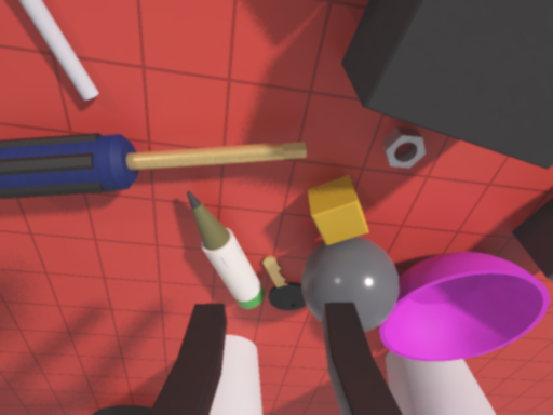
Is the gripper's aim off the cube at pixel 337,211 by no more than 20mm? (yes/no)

No.

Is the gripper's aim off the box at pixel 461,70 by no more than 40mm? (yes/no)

No.

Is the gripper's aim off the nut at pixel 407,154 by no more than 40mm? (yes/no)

No.

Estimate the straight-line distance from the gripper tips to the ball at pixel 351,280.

66mm.

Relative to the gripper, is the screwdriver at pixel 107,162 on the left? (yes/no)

Yes.

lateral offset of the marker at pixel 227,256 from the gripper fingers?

Left: 25mm.

